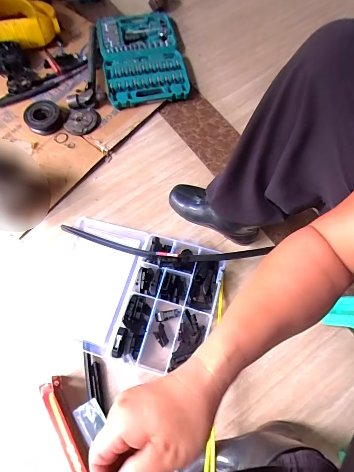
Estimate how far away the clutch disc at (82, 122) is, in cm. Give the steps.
Endpoints: (64, 122), (100, 122)
Actual size ≈ 10.6 cm
Apparent size = 100 - 64 = 36 px
Focal length ≈ 300 px
Depth = focal length · actual size / apparent size = 300 · 10.6 / 36 = 88.3 cm
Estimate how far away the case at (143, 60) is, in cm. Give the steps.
Endpoints: (135, 15), (151, 102)
Actual size ≈ 27.6 cm
Apparent size = √((151 - 135)² + (102 - 15)²) = 88 px
Depth = focal length · actual size / apparent size = 300 · 27.6 / 88 = 94.1 cm
